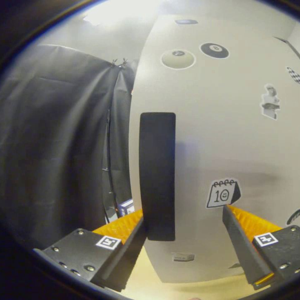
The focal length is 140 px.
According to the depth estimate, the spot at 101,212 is 34.8 inches from the camera.
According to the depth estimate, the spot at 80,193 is 31.1 inches from the camera.
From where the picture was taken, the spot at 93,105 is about 33.0 inches away.
